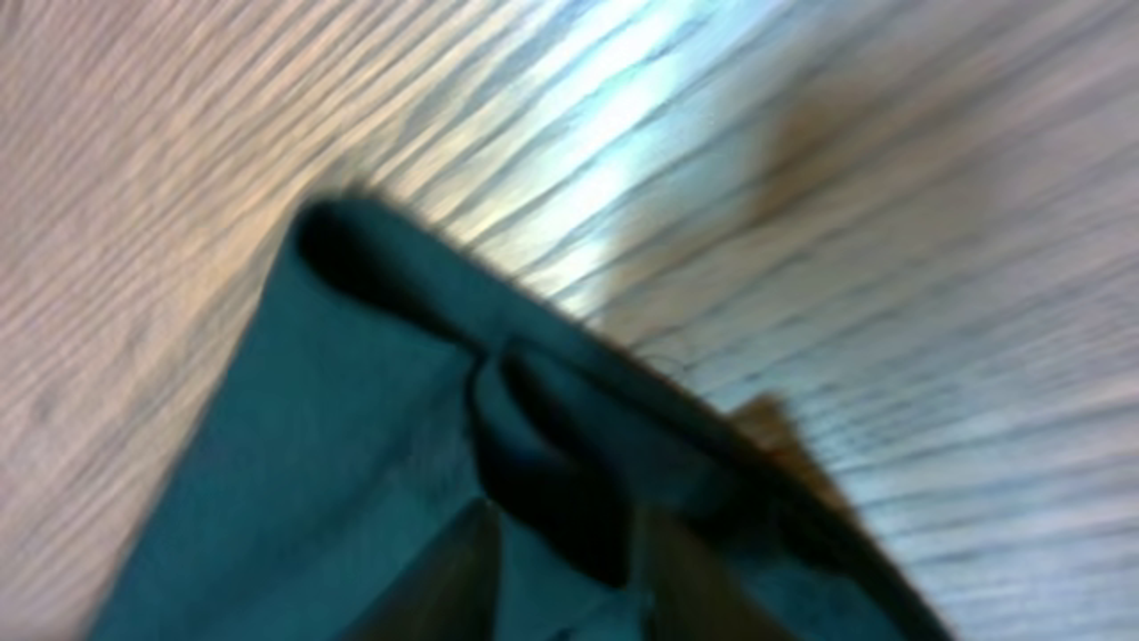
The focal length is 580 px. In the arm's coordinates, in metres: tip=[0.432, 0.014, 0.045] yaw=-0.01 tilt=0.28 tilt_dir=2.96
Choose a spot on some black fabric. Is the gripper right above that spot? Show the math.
Black fabric: at (417, 397)
Going straight down, the gripper lands at: (618, 397)
Offset right in the image ~ -0.053 m
Offset up in the image ~ -0.008 m
Image right, in the arm's axes = (cos(yaw), sin(yaw)) = (cos(-0.01), sin(-0.01)) = (1.000, -0.010)
Image up, in the arm's axes = (-sin(yaw), cos(yaw)) = (0.010, 1.000)
Move = offset right * image right + offset up * image up = -0.053 * (1.000, -0.010) + (-0.008) * (0.010, 1.000) = (-0.053, -0.007) m
New position = tip + move = (0.432, 0.014) + (-0.053, -0.007) = (0.379, 0.007) m
Length of the move = sqrt((-0.053)**2 + (-0.007)**2) = 0.053 m
Lined up (within 0.02 m)? 0.053 >= 0.02, so no
